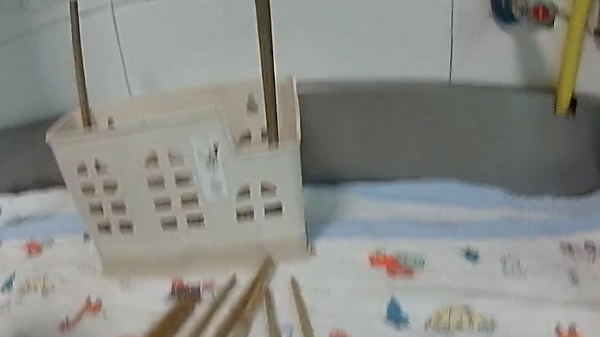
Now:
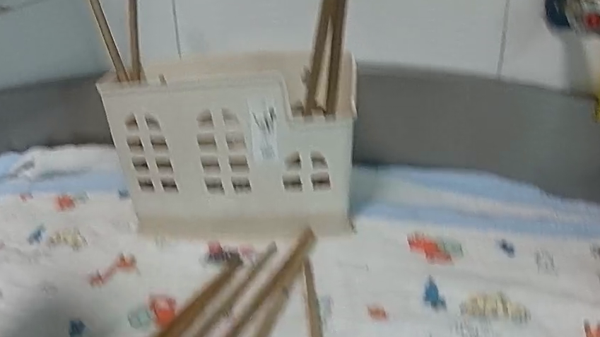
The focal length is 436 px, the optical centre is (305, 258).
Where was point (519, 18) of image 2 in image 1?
[466, 18]
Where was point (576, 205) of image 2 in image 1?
[543, 202]
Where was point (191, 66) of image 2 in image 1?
[137, 106]
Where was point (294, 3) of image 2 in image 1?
[236, 29]
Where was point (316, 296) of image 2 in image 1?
[277, 325]
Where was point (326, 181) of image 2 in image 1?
[280, 209]
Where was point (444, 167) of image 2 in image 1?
[403, 178]
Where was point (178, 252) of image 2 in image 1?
[142, 292]
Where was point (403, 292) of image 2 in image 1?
[365, 313]
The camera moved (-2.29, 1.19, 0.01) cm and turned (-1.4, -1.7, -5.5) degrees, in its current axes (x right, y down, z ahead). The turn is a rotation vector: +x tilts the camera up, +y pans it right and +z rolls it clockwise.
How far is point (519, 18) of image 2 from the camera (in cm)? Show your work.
Match in image 1: (466, 18)
Lens distortion: too large to triangulate
Depth by eye: about 33.4 cm
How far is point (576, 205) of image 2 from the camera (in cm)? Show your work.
Match in image 1: (543, 202)
Lens distortion: too large to triangulate
Depth by eye: about 40.8 cm
